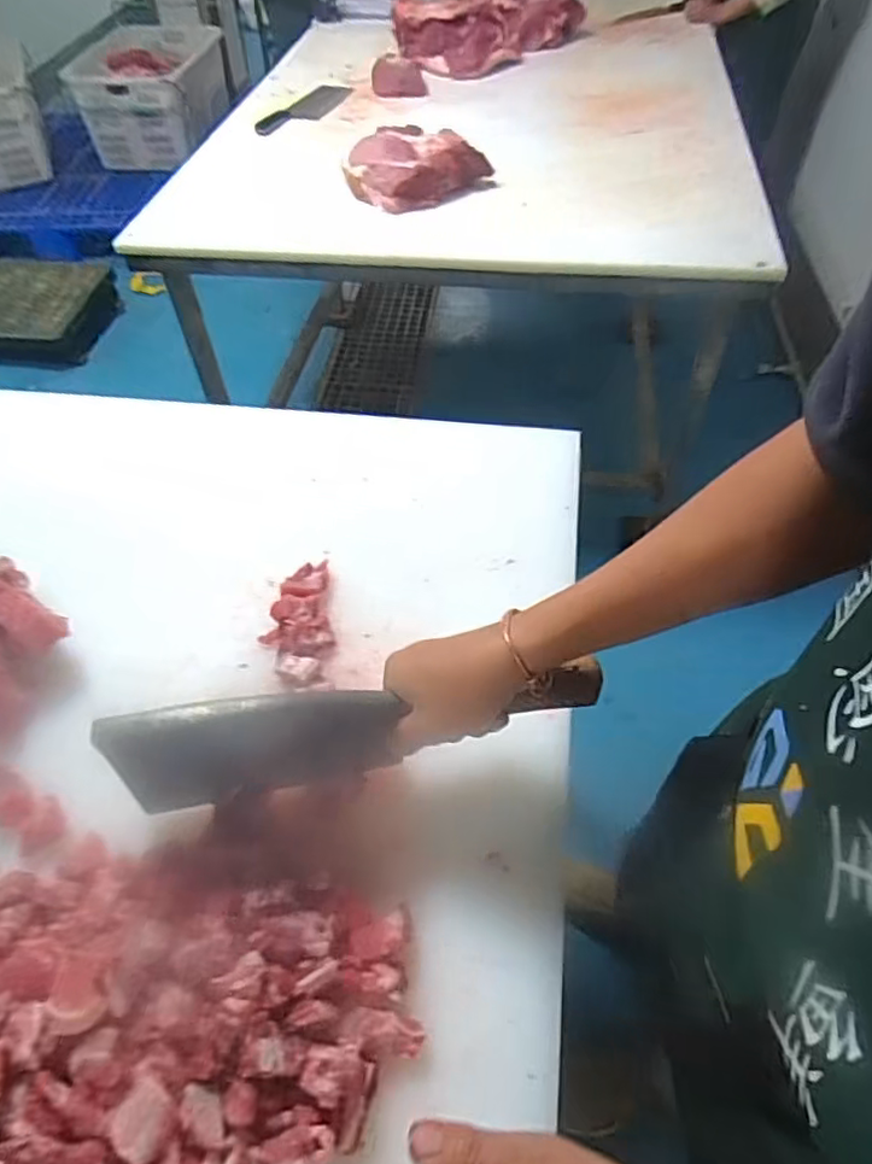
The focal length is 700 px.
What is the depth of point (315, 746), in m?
0.486
